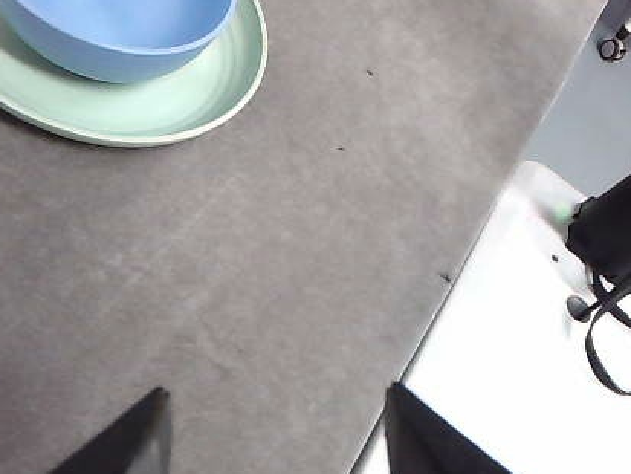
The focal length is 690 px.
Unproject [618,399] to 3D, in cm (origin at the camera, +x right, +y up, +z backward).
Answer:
(19.2, -10.4, -45.5)

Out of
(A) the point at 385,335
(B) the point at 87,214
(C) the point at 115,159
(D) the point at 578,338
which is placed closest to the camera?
(B) the point at 87,214

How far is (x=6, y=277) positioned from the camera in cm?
31.4

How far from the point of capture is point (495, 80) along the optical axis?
0.56 meters

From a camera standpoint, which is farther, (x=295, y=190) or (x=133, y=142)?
(x=295, y=190)

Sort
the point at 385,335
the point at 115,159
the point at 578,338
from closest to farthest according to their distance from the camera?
the point at 115,159, the point at 385,335, the point at 578,338

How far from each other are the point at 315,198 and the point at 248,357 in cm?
11.5

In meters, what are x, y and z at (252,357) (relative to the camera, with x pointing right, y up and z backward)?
(-0.032, -0.062, -0.353)

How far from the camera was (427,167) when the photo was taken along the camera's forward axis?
0.48 metres

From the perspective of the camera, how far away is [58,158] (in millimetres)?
355

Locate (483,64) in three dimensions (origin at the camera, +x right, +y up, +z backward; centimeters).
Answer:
(13.4, 13.8, -56.5)

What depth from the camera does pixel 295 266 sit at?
1.285ft

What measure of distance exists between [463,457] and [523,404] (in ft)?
1.14

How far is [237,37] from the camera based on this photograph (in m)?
0.44

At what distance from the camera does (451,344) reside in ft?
1.36

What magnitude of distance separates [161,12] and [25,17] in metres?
0.10

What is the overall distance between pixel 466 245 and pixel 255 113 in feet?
0.53

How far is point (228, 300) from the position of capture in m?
0.36

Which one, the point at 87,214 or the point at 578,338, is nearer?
the point at 87,214

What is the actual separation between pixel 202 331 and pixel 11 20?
0.18 meters

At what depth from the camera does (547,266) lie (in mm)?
483

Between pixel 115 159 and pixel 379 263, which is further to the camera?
pixel 379 263

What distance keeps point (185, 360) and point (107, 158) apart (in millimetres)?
118
